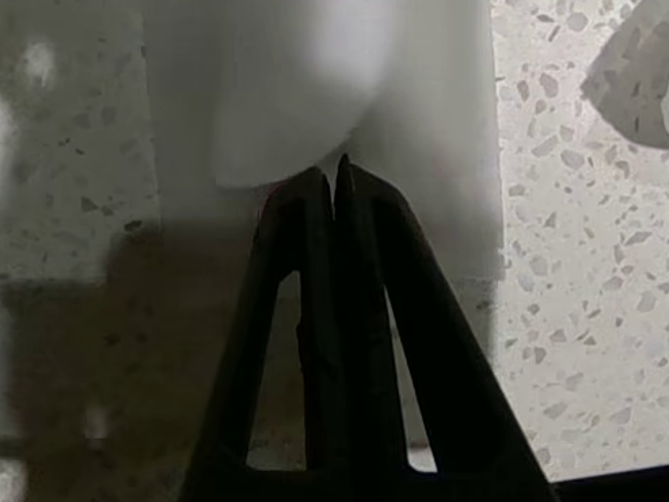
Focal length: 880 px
The spot at <84, 208> appears at a camera distance of 16.9 cm.
In camera coordinates, the spot at <73, 322> has a depth of 17.4 cm.
Relative to the camera, the spot at <242, 68> sits at a depth of 16.0 cm.
Relative to the camera, the spot at <140, 482> is deeper than the spot at <287, 3> by 3.3 cm.
The spot at <130, 480> has a depth from the camera of 18.5 cm.
The depth of the spot at <546, 352> is 19.5 cm.
